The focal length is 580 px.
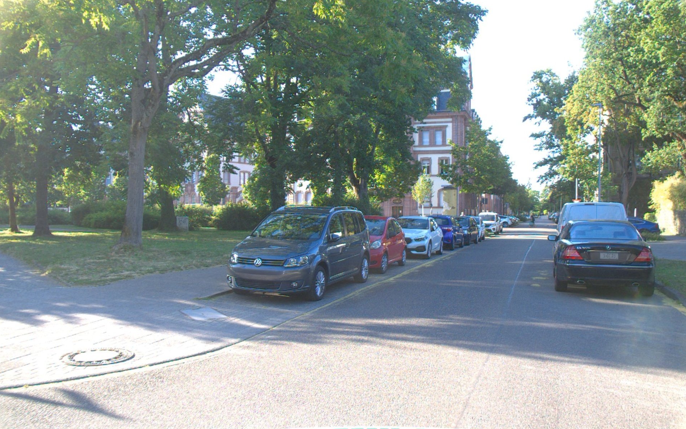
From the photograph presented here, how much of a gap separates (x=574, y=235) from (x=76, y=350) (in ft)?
28.9

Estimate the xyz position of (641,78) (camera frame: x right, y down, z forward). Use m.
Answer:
(28.60, -12.41, 55.25)

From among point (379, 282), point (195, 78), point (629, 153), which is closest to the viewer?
point (379, 282)

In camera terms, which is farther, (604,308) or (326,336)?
(604,308)

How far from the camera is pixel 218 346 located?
7188 millimetres

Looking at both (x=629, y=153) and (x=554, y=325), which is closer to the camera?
(x=554, y=325)

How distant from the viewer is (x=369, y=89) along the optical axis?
92.5 ft

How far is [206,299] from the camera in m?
10.2

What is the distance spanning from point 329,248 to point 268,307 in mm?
1789

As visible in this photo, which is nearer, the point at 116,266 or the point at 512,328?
the point at 512,328

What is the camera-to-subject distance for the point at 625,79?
5053cm

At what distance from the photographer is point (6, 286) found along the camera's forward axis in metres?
12.1

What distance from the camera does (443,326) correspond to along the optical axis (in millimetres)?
8075

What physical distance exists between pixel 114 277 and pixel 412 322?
7.09 meters

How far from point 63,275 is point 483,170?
35.8 metres

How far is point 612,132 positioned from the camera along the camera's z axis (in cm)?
7116

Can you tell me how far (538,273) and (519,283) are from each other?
2.83 metres

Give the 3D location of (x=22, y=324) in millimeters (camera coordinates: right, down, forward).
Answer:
(-4534, 1483, 8256)

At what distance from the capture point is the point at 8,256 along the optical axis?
19.0 meters

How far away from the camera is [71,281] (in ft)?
39.9

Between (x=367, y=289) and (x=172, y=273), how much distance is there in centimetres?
459

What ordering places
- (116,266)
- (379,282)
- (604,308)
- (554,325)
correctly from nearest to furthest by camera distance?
(554,325) → (604,308) → (379,282) → (116,266)

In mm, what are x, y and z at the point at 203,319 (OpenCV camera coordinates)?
(-2084, 1499, 8707)
